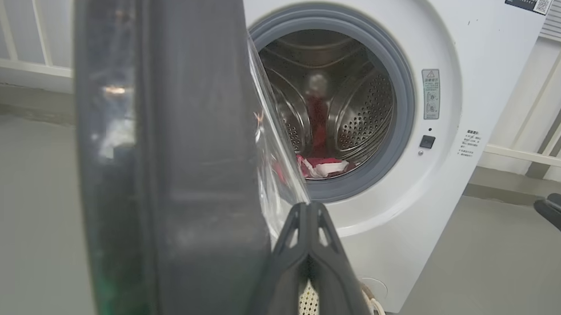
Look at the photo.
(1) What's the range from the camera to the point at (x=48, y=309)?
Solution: around 61.3 centimetres
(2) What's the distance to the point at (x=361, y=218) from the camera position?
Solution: around 55.9 centimetres
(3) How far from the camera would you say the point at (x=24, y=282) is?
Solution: around 66.8 centimetres
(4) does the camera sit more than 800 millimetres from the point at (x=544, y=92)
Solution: yes
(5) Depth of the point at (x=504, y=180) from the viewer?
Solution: around 141.0 centimetres
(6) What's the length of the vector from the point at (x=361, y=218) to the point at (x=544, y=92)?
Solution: around 135.9 centimetres
